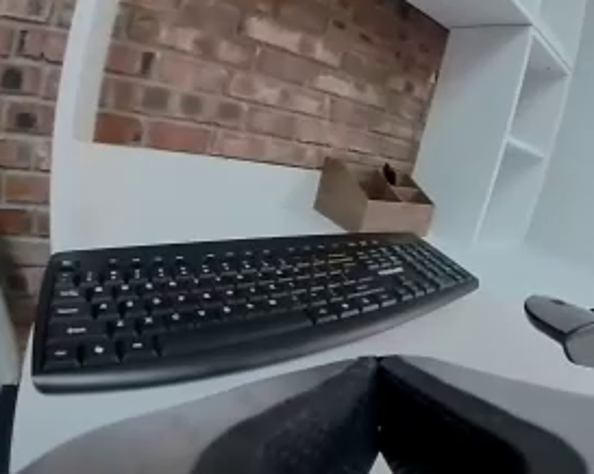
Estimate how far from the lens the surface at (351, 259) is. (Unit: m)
~0.367 m

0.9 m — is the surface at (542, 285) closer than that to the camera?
Yes

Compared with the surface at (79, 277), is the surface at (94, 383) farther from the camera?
No

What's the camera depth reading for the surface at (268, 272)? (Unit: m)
~0.315 m

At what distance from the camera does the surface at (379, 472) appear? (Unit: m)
~0.169 m

